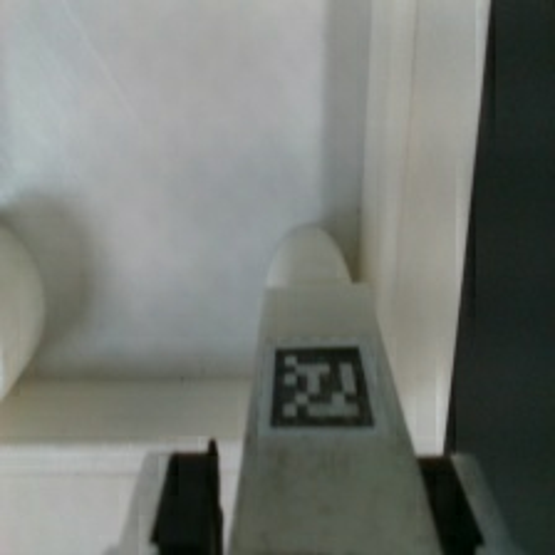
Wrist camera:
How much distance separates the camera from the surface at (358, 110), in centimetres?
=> Looks like 13.4 cm.
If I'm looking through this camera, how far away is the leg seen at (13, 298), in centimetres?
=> Roughly 13.0 cm from the viewpoint.
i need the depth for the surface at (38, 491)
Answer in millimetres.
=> The camera is 130 mm from the surface at (38, 491).
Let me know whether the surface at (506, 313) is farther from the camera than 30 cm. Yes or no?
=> no
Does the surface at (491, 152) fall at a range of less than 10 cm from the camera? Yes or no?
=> no
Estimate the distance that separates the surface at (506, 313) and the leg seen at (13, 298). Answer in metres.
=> I get 0.180 m.
